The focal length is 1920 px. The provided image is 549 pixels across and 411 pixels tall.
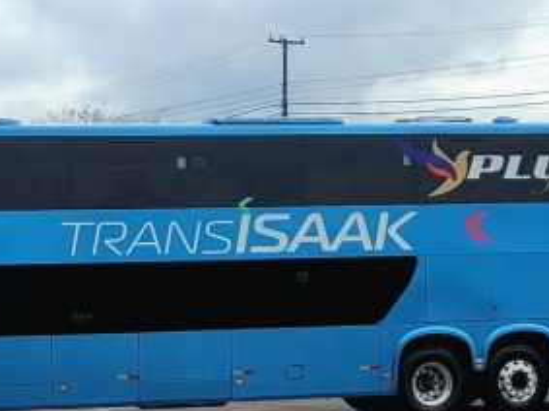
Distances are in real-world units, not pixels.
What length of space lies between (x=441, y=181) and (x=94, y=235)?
4859 mm

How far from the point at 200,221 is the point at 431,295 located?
338cm

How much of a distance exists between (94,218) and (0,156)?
1.42 metres

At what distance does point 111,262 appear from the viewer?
80.0 ft

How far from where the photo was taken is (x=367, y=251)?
83.5 ft

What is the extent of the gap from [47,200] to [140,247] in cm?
135

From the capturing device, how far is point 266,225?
2504 cm

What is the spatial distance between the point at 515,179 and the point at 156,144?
5.06 meters

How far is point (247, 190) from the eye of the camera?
2497cm

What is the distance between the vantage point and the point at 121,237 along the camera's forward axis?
80.3 ft

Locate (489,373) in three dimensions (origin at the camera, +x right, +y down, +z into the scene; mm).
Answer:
(2948, 2301, 26422)

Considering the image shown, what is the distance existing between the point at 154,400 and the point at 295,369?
1.94 m

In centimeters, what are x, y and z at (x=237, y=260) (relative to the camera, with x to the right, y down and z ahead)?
(-48, 72, 2492)

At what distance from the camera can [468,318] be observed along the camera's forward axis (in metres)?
26.1

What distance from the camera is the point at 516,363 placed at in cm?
2650

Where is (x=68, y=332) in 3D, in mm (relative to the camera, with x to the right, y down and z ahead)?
(-2608, 1612, 24239)

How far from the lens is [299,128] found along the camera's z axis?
2533cm

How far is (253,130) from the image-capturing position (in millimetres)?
25224
